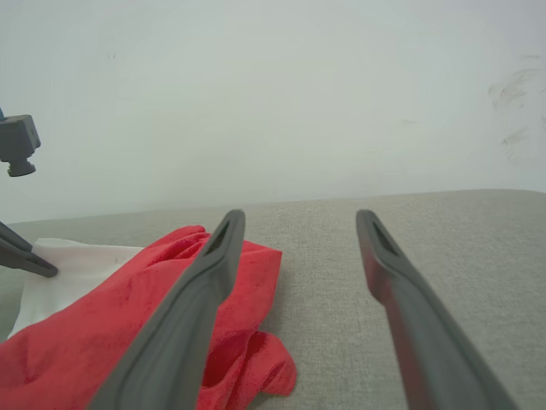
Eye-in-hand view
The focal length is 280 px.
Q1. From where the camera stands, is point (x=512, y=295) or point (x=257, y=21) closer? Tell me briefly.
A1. That would be point (x=512, y=295).

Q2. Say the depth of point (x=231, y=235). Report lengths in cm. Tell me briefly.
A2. The camera is 9.4 cm from point (x=231, y=235).

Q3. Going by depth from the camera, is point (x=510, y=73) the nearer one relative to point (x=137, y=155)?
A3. yes

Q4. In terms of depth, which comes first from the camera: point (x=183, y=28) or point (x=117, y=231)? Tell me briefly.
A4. Point (x=117, y=231) is nearer.

